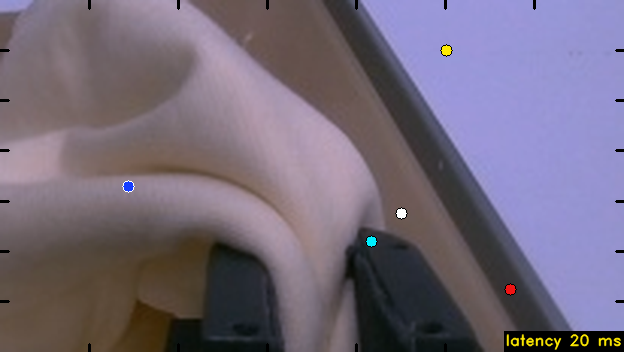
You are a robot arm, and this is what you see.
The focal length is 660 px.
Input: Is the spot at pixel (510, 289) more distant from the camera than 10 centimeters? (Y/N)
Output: Y
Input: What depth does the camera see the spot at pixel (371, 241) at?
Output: roughly 10.6 centimeters
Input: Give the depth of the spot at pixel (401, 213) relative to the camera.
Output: roughly 19.5 centimeters
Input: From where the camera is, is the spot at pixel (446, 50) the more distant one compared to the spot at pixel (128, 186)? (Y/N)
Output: Y
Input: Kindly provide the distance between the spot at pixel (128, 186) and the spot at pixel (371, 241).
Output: roughly 4.0 centimeters
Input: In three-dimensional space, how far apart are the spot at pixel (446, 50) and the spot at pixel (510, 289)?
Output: roughly 23.1 centimeters
